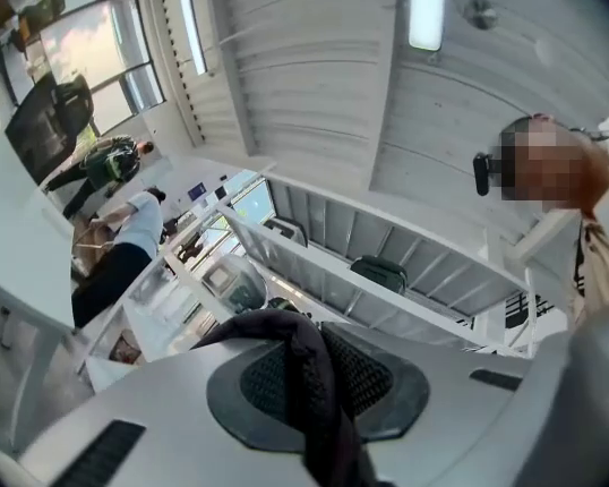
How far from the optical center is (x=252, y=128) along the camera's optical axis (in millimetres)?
2360

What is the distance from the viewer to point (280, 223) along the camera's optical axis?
1.127 metres

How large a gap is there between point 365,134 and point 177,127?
3.829 metres

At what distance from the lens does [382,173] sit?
1.741m

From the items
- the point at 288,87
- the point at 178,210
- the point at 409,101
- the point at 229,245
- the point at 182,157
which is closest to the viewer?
the point at 409,101

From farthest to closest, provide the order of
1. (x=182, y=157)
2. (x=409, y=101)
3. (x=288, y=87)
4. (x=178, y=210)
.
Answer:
(x=178, y=210)
(x=182, y=157)
(x=288, y=87)
(x=409, y=101)

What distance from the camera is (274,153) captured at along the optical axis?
8.219 feet

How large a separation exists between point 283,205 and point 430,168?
1.473 m

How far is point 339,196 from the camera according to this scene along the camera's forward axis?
100.1cm

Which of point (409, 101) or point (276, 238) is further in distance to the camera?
point (409, 101)

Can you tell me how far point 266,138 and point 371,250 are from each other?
231.4 cm

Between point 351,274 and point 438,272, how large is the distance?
0.714 m

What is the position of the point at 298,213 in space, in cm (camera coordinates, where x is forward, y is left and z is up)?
(139.4, 5.1, 24.7)

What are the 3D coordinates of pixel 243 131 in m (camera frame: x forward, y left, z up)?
(2.277, 0.931, 1.701)

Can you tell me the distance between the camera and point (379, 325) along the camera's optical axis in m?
0.950

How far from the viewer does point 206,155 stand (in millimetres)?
3173

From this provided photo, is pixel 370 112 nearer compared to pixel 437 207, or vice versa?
pixel 370 112

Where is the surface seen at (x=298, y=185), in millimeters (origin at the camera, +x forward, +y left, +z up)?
(1102, 42, 387)

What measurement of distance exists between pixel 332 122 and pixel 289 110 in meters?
0.607

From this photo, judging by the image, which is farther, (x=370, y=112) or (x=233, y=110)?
(x=233, y=110)

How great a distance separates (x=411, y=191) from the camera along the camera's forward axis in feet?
5.467

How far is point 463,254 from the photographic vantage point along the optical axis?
2.264 ft

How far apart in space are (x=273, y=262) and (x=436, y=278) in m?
1.141
